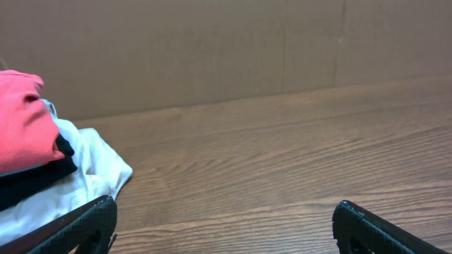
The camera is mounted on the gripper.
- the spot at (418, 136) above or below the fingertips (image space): above
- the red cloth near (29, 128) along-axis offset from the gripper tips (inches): 5.6
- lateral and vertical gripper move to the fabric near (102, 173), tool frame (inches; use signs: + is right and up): [-7.2, -5.4]
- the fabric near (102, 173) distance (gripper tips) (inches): 12.1
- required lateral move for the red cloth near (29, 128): left
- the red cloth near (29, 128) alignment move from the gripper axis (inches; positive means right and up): [-8.2, -1.3]
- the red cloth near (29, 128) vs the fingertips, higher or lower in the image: higher
